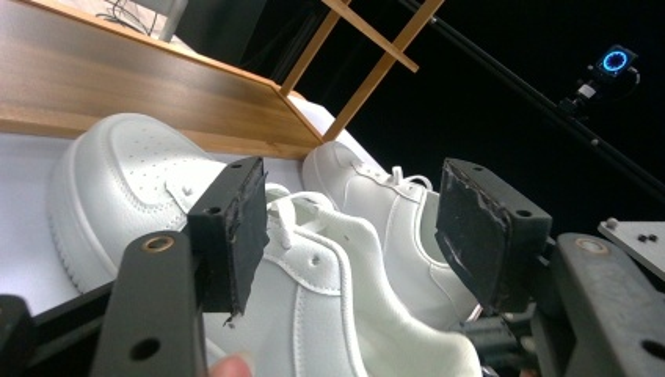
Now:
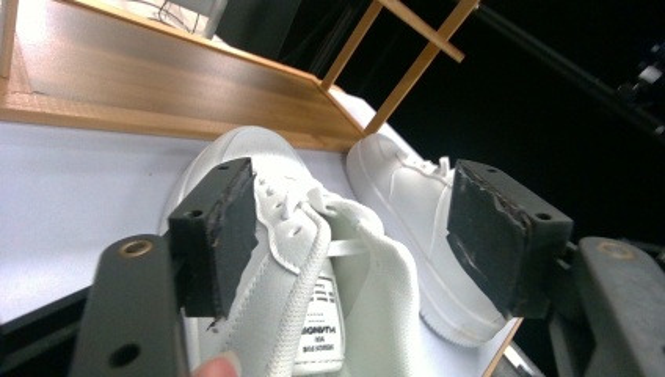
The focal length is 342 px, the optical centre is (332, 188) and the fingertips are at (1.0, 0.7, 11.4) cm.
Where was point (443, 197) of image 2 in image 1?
[394, 205]
